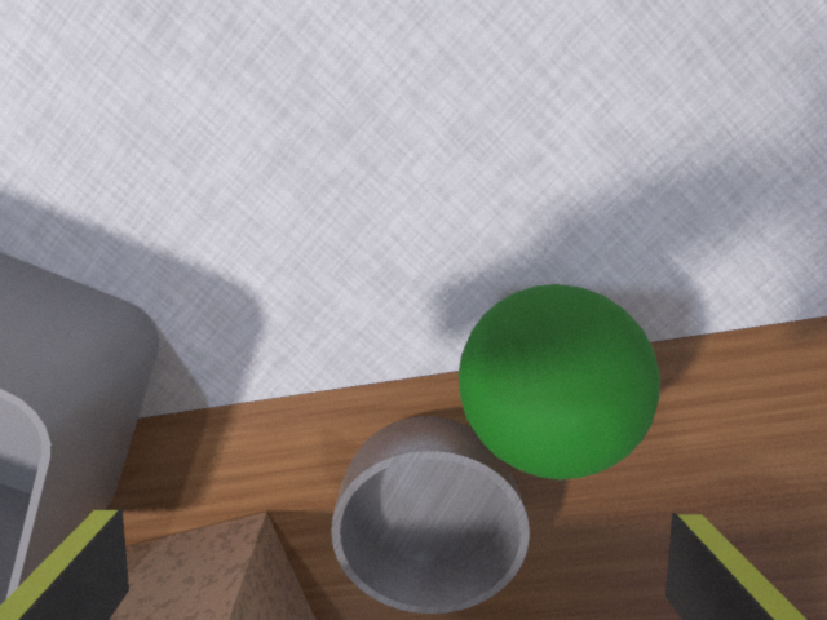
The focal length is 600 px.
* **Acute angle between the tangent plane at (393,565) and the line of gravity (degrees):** 6
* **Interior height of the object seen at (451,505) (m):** 0.018
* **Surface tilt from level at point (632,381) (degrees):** 37
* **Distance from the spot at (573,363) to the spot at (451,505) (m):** 0.081
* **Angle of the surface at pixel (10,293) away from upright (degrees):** 0
